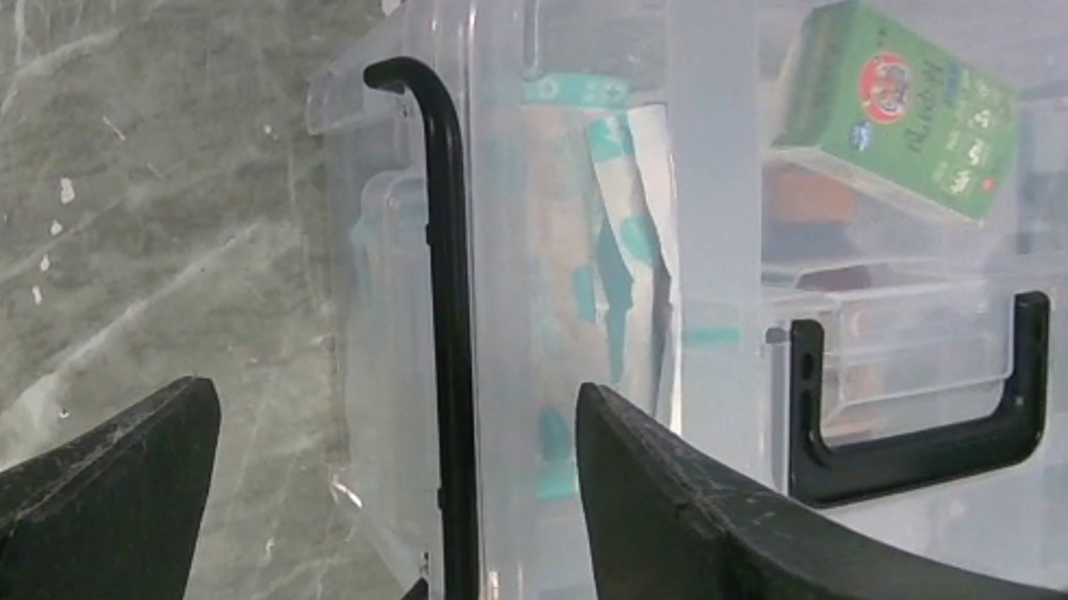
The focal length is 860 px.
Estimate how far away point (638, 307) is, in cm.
16.4
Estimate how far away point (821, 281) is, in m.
0.178
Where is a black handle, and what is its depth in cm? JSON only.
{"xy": [399, 75], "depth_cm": 14.8}
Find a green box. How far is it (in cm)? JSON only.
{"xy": [892, 118], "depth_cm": 18.6}
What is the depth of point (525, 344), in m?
0.154
